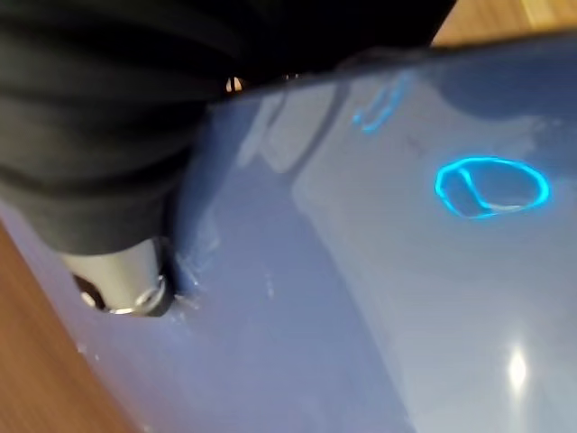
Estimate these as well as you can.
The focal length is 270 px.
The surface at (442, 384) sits 0.089 meters from the camera.
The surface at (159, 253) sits 0.104 meters from the camera.
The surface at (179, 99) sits 0.063 meters from the camera.
